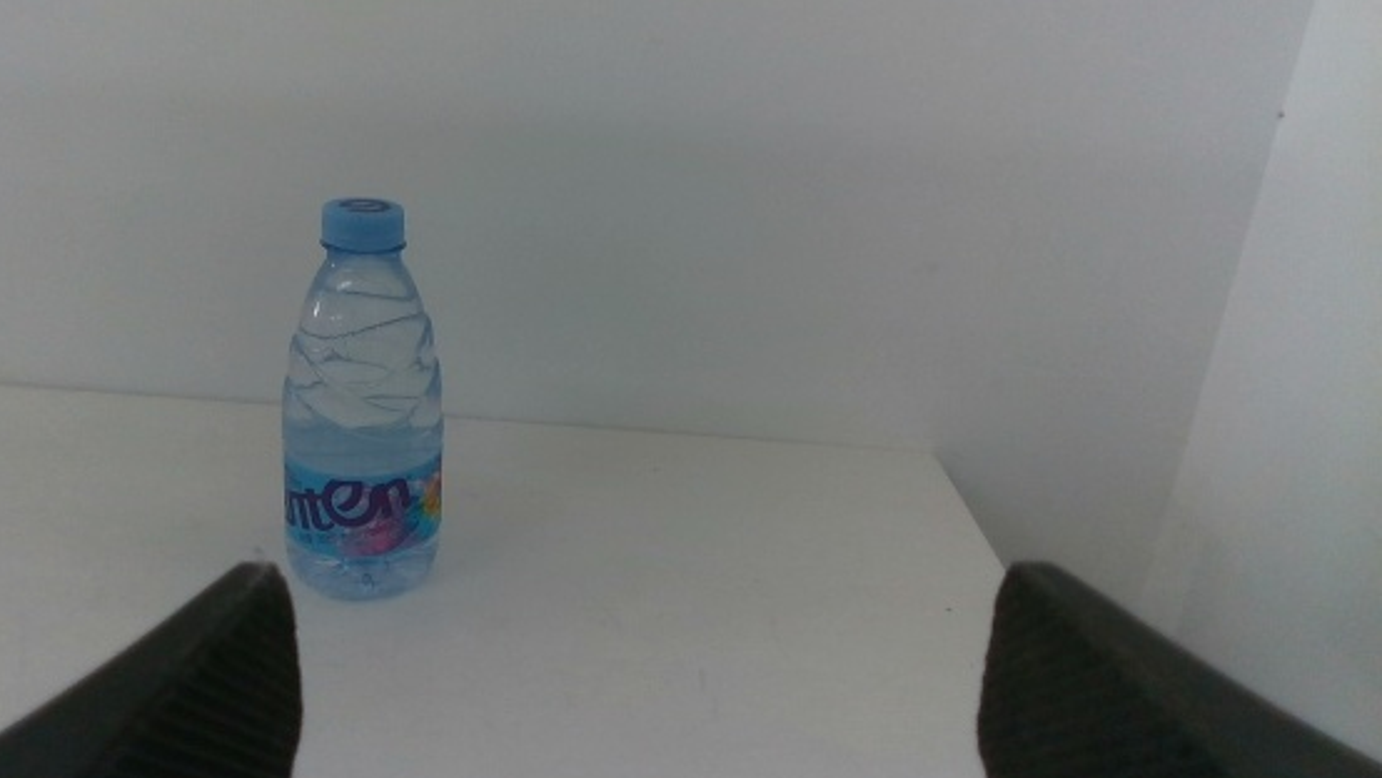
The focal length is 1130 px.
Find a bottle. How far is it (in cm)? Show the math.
Position in the image: (365, 430)
Opposite edges: (362, 200), (362, 597)
Apparent span = 597 - 200 = 397 px
True span: about 16.4 cm
Depth = focal length * true span / apparent span = 1130 * 16.4 / 397 = 46.7 cm
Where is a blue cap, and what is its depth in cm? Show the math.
Position in the image: (365, 220)
Opposite edges: (323, 224), (402, 224)
Apparent span = 402 - 323 = 79 px
True span: about 3.0 cm
Depth = focal length * true span / apparent span = 1130 * 3.0 / 79 = 42.9 cm
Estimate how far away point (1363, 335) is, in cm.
51.7
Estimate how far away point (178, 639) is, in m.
0.096
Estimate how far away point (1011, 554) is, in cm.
68.9
